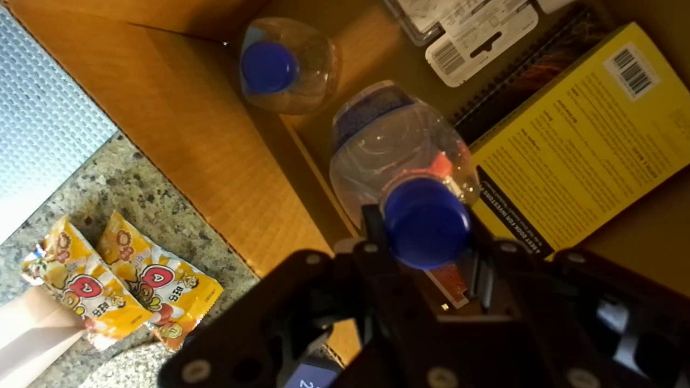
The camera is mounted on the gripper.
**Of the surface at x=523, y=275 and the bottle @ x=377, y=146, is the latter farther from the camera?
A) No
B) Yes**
B)

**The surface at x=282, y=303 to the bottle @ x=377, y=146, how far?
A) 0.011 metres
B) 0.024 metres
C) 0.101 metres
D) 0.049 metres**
C)

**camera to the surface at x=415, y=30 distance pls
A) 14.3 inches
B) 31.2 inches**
A)

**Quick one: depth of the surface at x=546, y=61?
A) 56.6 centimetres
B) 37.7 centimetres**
B)

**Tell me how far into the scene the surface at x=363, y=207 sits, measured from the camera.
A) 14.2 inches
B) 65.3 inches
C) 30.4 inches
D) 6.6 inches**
D)

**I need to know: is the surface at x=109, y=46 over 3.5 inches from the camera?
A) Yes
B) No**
A)

